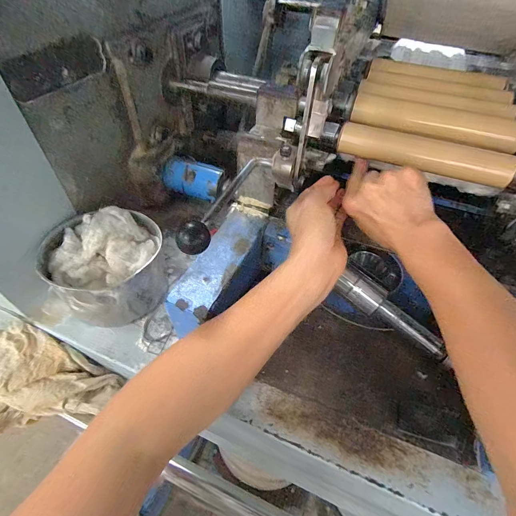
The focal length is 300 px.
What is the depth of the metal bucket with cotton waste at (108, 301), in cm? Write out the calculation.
Edges: (36, 266), (164, 266)
Real size ~ 16.3 cm
Size in pixels = 164 - 36 = 128 px
Distance = focal length * real size / size in pixels = 300 * 16.3 / 128 = 38.2 cm
